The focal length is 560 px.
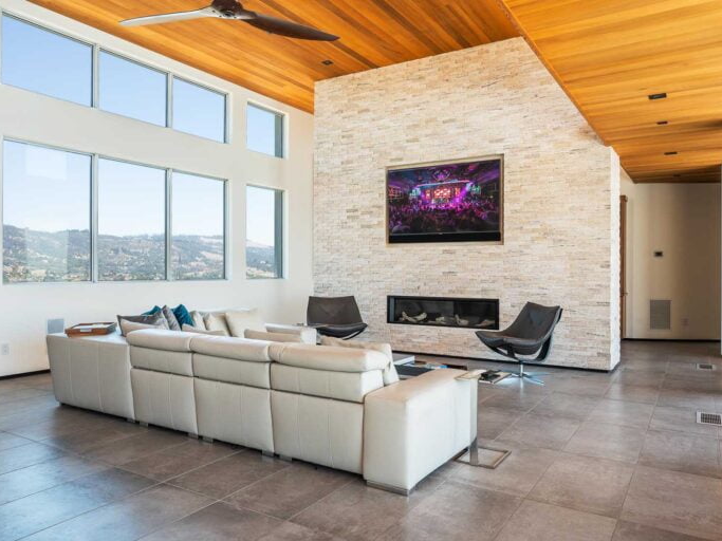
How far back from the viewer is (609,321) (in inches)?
269

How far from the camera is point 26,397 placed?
17.3 ft

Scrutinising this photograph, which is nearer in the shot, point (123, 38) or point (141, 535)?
point (141, 535)

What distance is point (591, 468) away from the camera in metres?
3.56

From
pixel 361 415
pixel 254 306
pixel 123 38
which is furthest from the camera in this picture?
pixel 254 306

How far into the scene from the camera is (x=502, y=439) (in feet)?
13.7

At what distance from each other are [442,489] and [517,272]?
468 centimetres

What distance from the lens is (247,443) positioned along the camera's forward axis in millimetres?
3760

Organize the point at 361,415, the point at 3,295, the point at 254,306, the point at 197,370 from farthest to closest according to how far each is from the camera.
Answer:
the point at 254,306
the point at 3,295
the point at 197,370
the point at 361,415

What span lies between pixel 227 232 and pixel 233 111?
1.94 m

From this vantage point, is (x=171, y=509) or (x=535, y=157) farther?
(x=535, y=157)

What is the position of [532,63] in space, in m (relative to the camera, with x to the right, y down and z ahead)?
(2.18, -2.64, 7.23)

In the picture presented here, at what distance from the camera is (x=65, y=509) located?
2.85 m

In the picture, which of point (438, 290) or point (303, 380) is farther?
point (438, 290)

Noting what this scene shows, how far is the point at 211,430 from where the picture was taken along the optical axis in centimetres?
394

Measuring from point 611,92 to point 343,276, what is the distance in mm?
4928

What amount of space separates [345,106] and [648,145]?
4340 mm

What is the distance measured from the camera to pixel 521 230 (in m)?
7.37

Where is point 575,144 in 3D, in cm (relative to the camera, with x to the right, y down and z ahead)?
(265, -156, 700)

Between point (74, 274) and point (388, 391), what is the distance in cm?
521

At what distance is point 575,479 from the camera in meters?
3.37

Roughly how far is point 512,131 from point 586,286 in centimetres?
222

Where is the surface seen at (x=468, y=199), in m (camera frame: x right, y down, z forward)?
(1.49, -0.99, 7.82)
